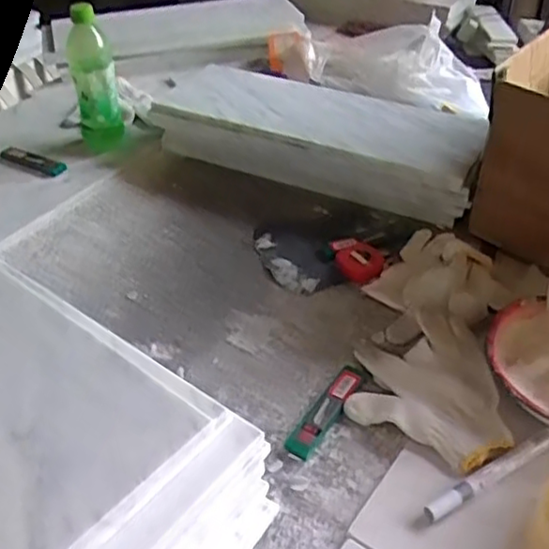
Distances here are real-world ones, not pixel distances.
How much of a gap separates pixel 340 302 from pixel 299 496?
252 millimetres

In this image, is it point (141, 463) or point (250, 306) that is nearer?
point (141, 463)

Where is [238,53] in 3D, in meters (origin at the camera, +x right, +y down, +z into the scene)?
(-0.071, -0.441, 1.345)

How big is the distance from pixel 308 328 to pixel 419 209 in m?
0.233

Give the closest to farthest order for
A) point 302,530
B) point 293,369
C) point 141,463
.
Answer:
1. point 141,463
2. point 302,530
3. point 293,369

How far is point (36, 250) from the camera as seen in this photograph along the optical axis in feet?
2.811

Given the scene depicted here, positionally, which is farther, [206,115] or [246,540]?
[206,115]

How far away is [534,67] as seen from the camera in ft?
2.609

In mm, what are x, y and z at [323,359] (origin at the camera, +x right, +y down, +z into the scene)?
(51, 89, 704)

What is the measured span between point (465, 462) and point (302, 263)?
12.70 inches

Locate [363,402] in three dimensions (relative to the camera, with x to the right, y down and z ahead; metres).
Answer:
(0.083, 0.119, 0.631)

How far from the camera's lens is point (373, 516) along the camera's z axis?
0.553 meters

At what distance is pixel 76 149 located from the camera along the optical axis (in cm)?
106.9

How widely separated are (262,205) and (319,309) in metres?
0.230

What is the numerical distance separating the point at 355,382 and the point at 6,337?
1.112 feet

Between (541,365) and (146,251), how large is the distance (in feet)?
1.594

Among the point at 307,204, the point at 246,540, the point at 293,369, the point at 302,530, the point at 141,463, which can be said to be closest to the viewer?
the point at 141,463

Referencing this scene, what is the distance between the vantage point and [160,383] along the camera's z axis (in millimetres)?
428

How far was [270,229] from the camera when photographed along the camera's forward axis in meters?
0.875

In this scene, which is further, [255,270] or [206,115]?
[206,115]

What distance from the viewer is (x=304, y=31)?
132.5cm

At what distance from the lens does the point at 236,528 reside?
0.491 metres

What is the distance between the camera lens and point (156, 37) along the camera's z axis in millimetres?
1465
